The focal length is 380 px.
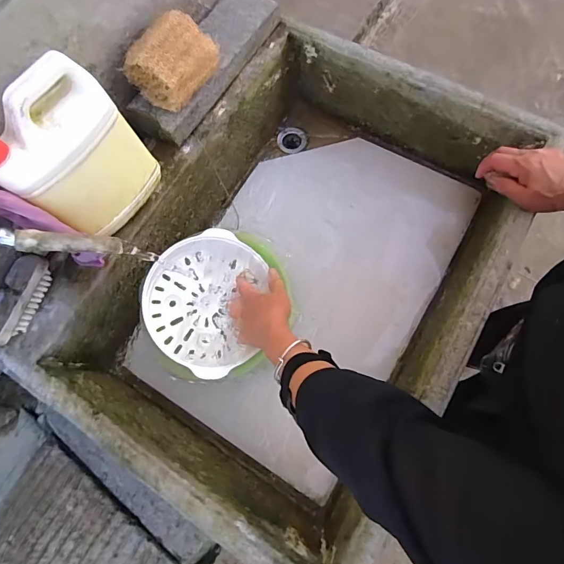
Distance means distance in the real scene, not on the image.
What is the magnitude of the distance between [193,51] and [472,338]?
1.726 ft

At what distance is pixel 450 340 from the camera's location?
0.479 m

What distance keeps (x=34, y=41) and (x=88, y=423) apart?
1.466ft

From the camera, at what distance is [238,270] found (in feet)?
2.108

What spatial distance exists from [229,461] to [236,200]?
0.457m

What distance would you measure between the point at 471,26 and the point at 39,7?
1.771 metres

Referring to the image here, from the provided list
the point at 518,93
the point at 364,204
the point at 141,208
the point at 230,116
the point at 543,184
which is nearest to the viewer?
the point at 543,184

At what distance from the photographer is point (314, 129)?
804 mm

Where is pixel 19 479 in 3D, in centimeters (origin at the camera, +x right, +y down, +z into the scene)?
(-39.4, 29.4, 60.6)

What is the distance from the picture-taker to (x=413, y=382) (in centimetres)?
53.6

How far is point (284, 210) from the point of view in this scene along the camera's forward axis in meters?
0.725

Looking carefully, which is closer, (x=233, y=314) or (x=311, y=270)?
(x=233, y=314)

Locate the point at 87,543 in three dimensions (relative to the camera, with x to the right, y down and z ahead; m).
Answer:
(-0.260, 0.349, 0.544)

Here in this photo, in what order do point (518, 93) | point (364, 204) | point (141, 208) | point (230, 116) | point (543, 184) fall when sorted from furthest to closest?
1. point (518, 93)
2. point (364, 204)
3. point (230, 116)
4. point (141, 208)
5. point (543, 184)

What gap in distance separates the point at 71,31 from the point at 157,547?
0.646 metres

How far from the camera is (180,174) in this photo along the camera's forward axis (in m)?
0.584

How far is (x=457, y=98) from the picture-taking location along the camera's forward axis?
1.894 feet

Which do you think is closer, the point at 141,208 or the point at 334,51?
the point at 141,208

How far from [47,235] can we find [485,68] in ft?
6.149

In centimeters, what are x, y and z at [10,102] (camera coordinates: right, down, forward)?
(-25.8, -17.2, 36.0)

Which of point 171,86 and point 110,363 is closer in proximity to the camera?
point 171,86

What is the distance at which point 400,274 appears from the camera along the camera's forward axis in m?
0.683

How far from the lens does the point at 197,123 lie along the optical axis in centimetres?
58.7
